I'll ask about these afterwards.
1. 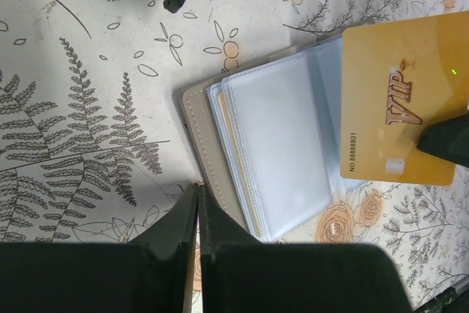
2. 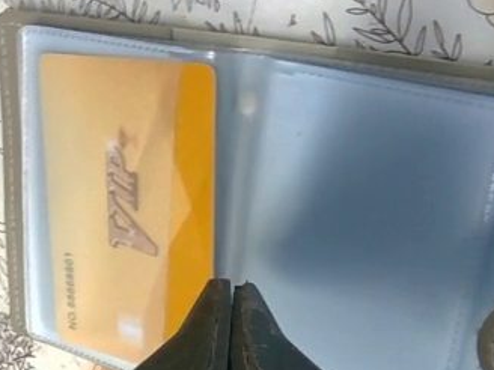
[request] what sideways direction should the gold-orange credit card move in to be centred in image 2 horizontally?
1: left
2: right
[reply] 2: right
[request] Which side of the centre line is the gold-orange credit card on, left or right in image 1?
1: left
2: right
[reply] 2: right
